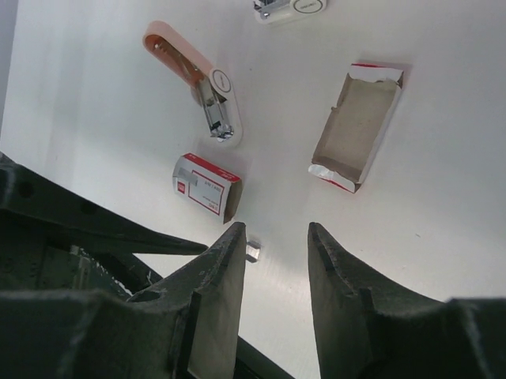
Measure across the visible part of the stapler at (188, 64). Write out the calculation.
Actual span ≈ 10.7 cm
Endpoints: (157, 21), (241, 137)
Span in pixels = √((241 - 157)² + (137 - 21)²) = 143 px
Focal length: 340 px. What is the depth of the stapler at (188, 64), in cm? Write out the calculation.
Distance = focal length · actual span / span in pixels = 340 · 10.7 / 143 = 25.4 cm
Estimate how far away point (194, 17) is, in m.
0.325
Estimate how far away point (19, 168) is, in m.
0.148
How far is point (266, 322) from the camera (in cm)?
27.4
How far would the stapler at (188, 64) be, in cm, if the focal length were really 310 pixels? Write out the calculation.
Distance = focal length · actual span / span in pixels = 310 · 10.7 / 143 = 23.2 cm
